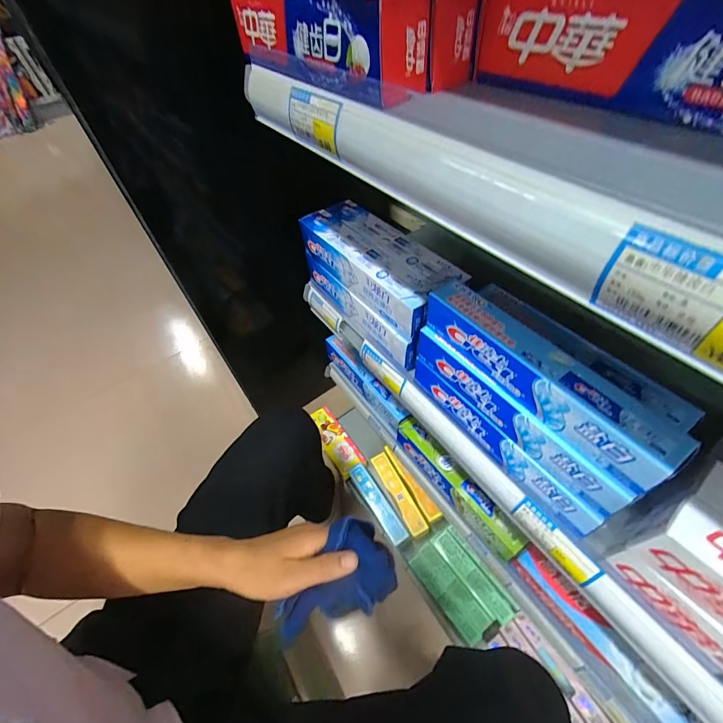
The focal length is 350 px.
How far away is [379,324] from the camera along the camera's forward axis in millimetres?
397

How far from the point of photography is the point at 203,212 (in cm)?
108.9

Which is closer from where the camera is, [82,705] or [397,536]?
[82,705]

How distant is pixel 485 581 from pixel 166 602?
46.7 cm

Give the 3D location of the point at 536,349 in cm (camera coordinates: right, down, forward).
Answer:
(12.7, -0.9, 25.8)

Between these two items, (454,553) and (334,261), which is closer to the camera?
(334,261)

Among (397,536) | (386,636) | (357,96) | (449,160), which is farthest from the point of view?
(386,636)

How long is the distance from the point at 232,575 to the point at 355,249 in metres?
0.340

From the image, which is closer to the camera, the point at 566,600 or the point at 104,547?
the point at 104,547

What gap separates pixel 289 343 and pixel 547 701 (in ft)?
3.582

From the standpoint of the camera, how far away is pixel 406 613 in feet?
2.431

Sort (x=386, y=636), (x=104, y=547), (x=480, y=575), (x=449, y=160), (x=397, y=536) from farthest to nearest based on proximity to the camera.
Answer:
(x=386, y=636) → (x=397, y=536) → (x=480, y=575) → (x=104, y=547) → (x=449, y=160)

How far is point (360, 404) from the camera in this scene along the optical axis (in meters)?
0.633

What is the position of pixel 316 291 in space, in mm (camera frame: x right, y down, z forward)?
(-64, -100, 508)

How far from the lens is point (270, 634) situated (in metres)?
0.561

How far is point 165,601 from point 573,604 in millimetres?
505

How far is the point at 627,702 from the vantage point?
1.172 ft

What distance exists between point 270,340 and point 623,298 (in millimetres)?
1223

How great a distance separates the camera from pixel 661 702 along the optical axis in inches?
13.10

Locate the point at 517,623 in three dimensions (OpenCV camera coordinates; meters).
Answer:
(0.244, 0.411, 0.556)

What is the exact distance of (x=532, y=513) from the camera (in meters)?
0.305

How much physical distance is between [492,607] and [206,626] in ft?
1.361

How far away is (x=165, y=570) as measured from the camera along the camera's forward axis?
0.315 meters
